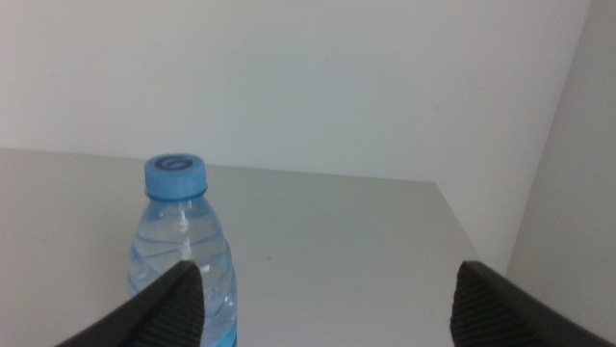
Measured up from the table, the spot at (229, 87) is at 0.120 metres.
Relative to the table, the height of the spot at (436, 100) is 0.127 metres.
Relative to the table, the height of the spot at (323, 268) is 0.000 metres.
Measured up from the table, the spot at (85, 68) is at 0.130 metres.
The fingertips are 0.182 metres off the table.
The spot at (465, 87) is 0.147 metres above the table.
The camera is 0.259 metres above the table.
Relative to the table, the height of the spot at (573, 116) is 0.129 metres.
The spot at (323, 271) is 0.000 metres above the table.
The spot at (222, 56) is 0.161 metres above the table.
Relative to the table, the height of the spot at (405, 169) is 0.017 metres.
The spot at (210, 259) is 0.114 metres above the table.
